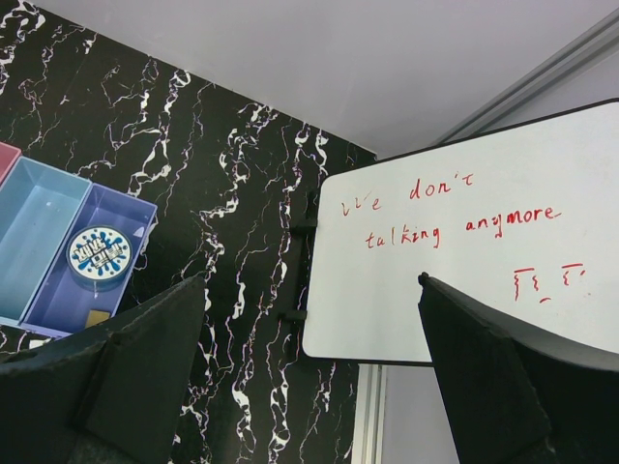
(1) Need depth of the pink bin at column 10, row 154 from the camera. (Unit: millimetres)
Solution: 409 mm
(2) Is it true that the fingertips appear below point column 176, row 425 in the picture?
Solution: No
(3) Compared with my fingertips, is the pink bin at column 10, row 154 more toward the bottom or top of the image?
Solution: Top
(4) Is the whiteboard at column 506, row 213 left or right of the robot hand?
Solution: Right
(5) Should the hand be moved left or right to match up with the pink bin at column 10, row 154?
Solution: Left
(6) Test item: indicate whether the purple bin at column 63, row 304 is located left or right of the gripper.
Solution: Left
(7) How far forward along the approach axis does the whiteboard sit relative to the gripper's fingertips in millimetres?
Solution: 222 mm
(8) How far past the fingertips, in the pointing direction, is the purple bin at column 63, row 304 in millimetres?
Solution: 141 mm
